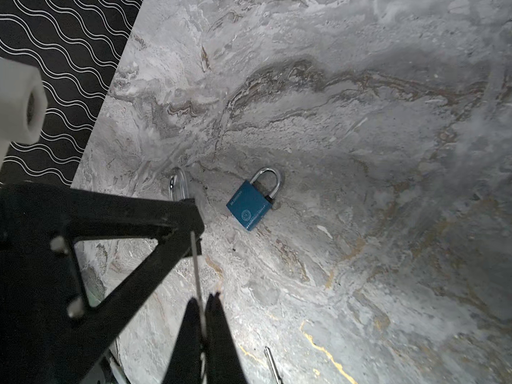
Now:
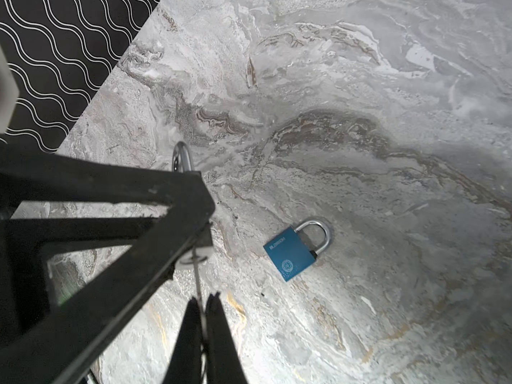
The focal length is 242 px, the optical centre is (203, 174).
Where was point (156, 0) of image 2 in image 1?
[130, 28]
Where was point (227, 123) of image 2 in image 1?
[190, 109]
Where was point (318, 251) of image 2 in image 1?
[272, 194]
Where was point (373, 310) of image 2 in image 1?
[330, 235]
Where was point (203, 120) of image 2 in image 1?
[173, 113]
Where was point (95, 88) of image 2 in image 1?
[95, 119]
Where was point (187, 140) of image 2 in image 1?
[162, 135]
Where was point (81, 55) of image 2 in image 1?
[79, 95]
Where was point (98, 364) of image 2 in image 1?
[117, 347]
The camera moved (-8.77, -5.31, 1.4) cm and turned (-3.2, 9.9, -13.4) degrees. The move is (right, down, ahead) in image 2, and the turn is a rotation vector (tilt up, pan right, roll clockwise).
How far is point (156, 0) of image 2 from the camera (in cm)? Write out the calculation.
Match in image 1: (130, 28)
Lens distortion: small, but non-square pixels can throw off triangulation
Estimated depth ≈ 57.2 cm
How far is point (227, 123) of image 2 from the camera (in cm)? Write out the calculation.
Match in image 1: (190, 109)
Lens distortion: small
With the camera's turn undone = (190, 109) rotated by (3.2, -9.9, 13.4) degrees = (165, 87)
Shift in x = 165 − 227 = -62 px
Pixels from centre = 165 − 203 = -38 px
Depth = (focal length × move right − pixels from centre × move ahead) ÷ shift = (242 × (-8.77) − (-38) × 1.4) ÷ (-62) = (-2122.34 − (-53.2)) ÷ (-62) = -2069.14 ÷ (-62) = 33.4 cm
